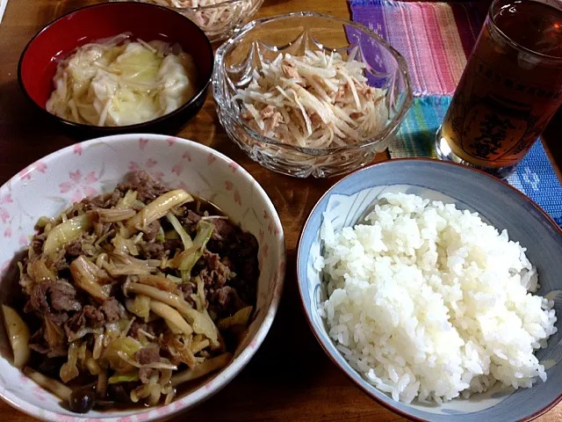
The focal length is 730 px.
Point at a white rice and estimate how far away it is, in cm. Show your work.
Pixel: (433, 301)
Endpoints: (324, 248), (543, 367)
Size in pixels = sqrt((543 - 324)^2 + (367 - 248)^2) = 249 px
Physical size: about 13.8 cm
Distance = focal length * physical size / size in pixels = 730 * 13.8 / 249 = 40.5 cm
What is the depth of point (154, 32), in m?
0.536
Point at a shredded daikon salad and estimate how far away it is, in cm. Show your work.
Pixel: (313, 101)
Endpoints: (235, 96), (385, 106)
Size in pixels = sqrt((385 - 235)^2 + (106 - 96)^2) = 150 px
Physical size: about 10.2 cm
Distance = focal length * physical size / size in pixels = 730 * 10.2 / 150 = 49.6 cm
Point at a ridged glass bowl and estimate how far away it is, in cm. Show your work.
Pixel: (297, 43)
Endpoints: (212, 76), (411, 99)
Size in pixels = sqrt((411 - 212)^2 + (99 - 76)^2) = 200 px
Physical size: about 14.3 cm
Distance = focal length * physical size / size in pixels = 730 * 14.3 / 200 = 52.2 cm
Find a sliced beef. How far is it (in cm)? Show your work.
Pixel: (93, 316)
Endpoints: (64, 328), (118, 306)
Size in pixels = sqrt((118 - 64)^2 + (328 - 306)^2) = 58 px
Physical size: about 3.1 cm
Distance = focal length * physical size / size in pixels = 730 * 3.1 / 58 = 39.0 cm
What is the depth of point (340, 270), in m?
0.415
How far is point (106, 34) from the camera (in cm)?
53.6
